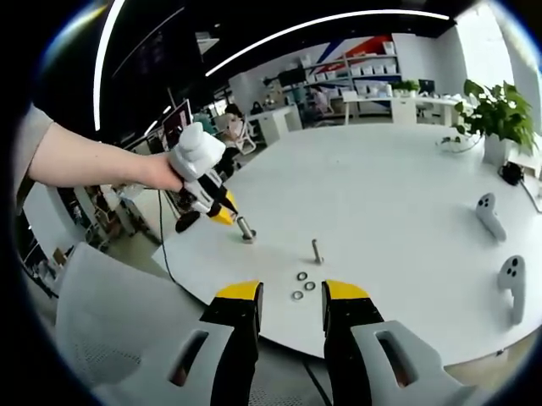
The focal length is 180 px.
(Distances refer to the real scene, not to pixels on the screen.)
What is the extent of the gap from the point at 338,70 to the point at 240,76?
10.016 ft

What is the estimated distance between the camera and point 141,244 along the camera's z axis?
2.28 metres

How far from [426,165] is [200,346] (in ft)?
2.21

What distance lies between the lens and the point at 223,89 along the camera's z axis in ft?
15.51

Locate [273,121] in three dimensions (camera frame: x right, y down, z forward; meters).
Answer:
(-0.239, -1.804, 3.578)

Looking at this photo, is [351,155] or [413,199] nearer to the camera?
[413,199]

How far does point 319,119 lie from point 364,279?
15.606 ft

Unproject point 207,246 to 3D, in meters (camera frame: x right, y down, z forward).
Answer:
(-0.208, 0.112, 0.446)

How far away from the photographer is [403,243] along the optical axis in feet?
0.92

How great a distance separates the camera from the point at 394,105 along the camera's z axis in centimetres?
219.7

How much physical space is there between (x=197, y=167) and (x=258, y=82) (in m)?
5.86

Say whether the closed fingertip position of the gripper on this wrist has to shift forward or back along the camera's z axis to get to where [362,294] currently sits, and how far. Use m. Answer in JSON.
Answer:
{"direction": "back", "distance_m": 0.041}

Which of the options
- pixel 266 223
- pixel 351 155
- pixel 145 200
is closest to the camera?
pixel 266 223

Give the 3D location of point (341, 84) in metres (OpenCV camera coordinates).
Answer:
(1.725, -3.693, 4.388)

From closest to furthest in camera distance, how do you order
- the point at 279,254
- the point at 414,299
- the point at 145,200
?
the point at 414,299 < the point at 279,254 < the point at 145,200

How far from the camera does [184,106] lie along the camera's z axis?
63.7 cm

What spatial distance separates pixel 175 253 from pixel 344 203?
503mm

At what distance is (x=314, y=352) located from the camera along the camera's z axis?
7.24 inches

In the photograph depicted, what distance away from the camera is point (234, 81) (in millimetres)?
4591

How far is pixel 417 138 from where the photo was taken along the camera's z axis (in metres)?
0.65

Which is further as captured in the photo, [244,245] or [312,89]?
[312,89]

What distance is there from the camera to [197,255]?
429mm

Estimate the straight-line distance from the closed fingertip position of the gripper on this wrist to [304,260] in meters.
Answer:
0.21

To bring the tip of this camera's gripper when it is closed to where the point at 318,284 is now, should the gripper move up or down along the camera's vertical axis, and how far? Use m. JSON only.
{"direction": "down", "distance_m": 0.079}

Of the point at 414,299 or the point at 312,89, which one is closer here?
the point at 414,299

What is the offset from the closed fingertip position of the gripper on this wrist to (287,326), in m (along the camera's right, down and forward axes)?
(-0.008, 0.131, 0.101)

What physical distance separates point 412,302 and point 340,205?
0.933 feet
